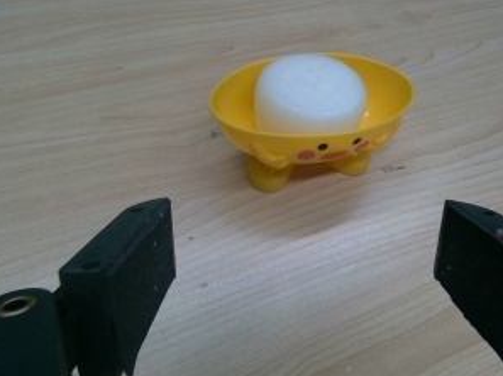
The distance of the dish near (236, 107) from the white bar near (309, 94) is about 2 in.
